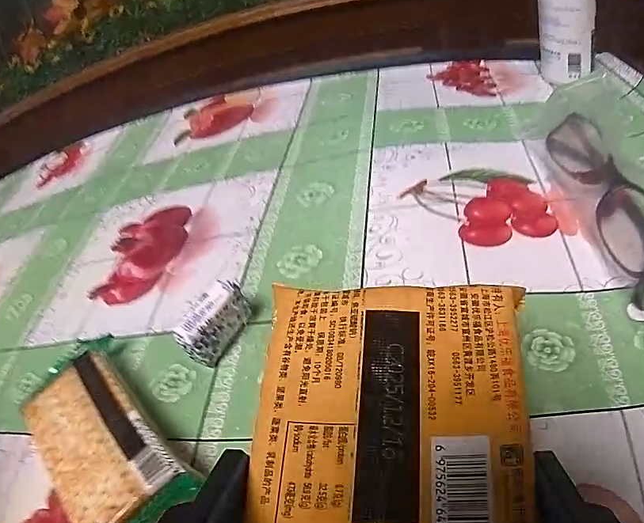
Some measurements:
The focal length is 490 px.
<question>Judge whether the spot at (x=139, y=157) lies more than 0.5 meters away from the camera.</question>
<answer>No</answer>
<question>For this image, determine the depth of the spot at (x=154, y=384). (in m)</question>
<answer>0.200 meters</answer>
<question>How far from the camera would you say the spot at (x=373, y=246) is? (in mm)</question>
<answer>231 millimeters</answer>
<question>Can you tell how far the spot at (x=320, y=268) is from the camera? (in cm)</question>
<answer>23.0 centimeters</answer>
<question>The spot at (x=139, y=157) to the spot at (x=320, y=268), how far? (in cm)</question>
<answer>26.1 centimeters</answer>
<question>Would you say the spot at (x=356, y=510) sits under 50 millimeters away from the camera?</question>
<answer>No</answer>
